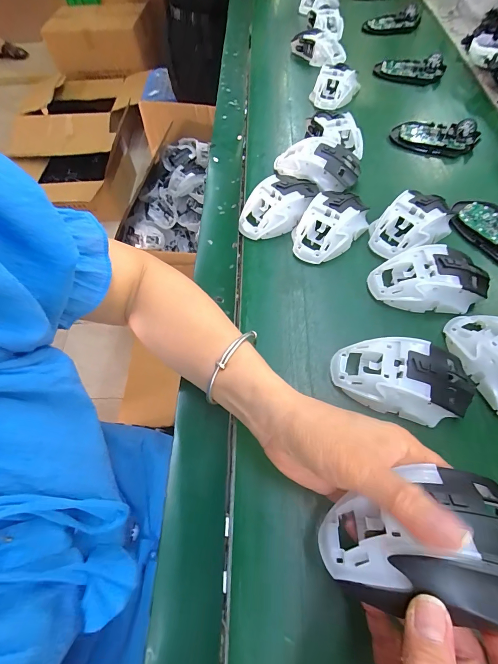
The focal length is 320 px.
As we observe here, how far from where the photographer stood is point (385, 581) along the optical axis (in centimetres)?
16.4

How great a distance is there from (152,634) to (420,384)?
10.45 inches

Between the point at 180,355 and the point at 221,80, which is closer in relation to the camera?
the point at 180,355

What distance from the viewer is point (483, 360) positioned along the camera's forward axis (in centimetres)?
27.7

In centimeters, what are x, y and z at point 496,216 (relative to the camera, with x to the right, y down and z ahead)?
(29.2, -13.7, 37.9)

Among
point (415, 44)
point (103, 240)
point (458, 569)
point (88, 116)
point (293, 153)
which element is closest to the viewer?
point (458, 569)

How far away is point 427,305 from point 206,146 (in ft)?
2.57

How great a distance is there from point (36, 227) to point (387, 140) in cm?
49.5

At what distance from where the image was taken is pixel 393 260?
1.108 ft

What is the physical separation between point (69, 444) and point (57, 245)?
5.28 inches

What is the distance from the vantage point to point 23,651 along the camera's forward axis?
6.66 inches

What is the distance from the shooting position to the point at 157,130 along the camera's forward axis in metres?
0.96

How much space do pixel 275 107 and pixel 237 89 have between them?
0.09 m

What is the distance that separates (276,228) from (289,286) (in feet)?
0.26

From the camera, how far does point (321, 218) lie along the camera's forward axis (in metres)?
0.37

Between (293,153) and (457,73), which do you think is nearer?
(293,153)

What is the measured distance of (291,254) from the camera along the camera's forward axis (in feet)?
1.26

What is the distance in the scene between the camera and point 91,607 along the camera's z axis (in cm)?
20.8

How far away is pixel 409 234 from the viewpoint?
13.96 inches

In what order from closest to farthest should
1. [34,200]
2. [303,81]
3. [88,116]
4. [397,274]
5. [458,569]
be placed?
1. [458,569]
2. [34,200]
3. [397,274]
4. [303,81]
5. [88,116]

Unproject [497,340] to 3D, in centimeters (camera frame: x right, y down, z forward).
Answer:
(21.6, 0.7, 27.9)

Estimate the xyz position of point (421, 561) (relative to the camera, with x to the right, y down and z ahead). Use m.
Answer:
(0.083, 0.110, 0.154)
